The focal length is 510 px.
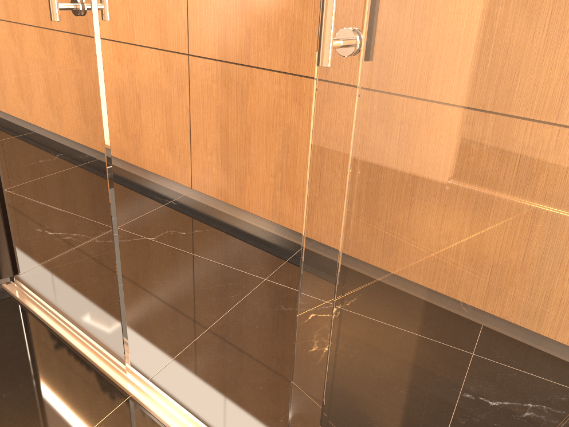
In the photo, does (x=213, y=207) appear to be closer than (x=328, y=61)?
No

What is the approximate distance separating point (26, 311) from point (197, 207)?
51.1 inches

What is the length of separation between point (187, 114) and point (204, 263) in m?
0.99

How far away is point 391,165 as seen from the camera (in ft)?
2.82

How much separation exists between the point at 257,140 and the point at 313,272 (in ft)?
5.80

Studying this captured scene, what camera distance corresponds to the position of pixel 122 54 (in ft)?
10.9

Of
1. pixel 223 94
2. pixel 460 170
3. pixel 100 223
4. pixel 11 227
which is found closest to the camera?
pixel 460 170

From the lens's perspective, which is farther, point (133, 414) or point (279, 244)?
point (279, 244)

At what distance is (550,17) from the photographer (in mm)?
650

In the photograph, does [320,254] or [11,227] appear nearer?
[320,254]

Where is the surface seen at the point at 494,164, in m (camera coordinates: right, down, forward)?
(0.31, -0.07, 0.75)

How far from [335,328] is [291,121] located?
168cm

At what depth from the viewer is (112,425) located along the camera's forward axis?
1.65 m

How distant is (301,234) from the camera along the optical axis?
284cm

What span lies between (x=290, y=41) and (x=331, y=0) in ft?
5.63

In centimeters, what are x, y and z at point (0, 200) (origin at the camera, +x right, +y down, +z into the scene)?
(-121, -5, 215)

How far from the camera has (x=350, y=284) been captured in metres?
1.00

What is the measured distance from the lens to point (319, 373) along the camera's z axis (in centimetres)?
117

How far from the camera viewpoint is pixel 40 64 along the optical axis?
5.23ft

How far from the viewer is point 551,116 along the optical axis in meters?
0.68

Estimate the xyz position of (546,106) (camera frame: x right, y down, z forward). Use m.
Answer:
(0.35, -0.14, 0.68)

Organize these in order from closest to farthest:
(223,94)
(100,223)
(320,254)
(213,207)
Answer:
1. (320,254)
2. (100,223)
3. (223,94)
4. (213,207)

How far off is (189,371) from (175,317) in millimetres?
345
